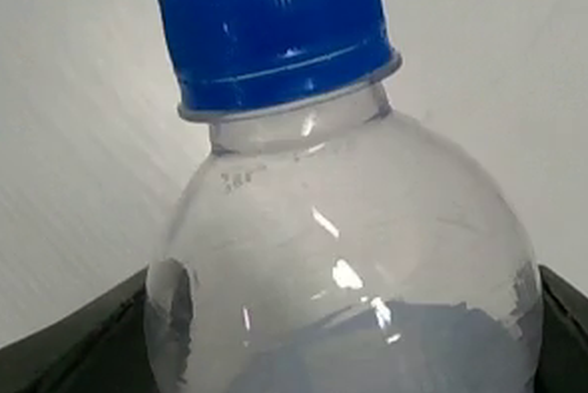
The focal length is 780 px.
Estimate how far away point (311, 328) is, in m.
0.10
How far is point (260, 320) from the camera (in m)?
0.10
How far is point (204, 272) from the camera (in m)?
0.10
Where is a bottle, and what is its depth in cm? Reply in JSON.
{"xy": [345, 310], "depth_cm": 9.7}
